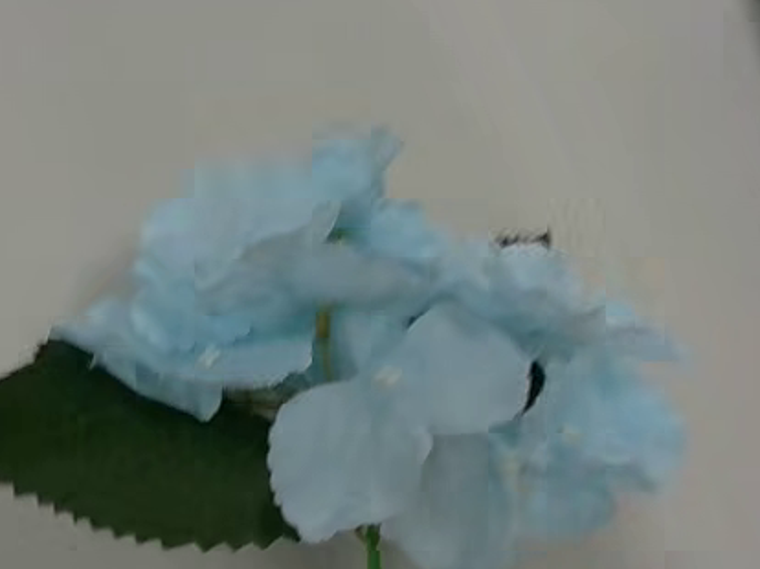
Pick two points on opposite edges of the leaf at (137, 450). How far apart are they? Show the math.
Actual size ≈ 3.0 cm
Endpoints: (108, 530), (155, 402)
Size in the image = sqrt((155 - 108)^2 + (530 - 402)^2) = 136 px
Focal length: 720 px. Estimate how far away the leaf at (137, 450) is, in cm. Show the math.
Distance from the camera = focal length * actual size / size in the image = 720 * 3.0 / 136 = 15.9 cm
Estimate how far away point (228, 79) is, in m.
0.277
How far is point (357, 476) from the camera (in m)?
0.156
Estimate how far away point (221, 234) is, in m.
0.177
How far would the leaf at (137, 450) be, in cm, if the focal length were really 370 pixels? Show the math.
Distance from the camera = focal length * actual size / size in the image = 370 * 3.0 / 136 = 8.2 cm
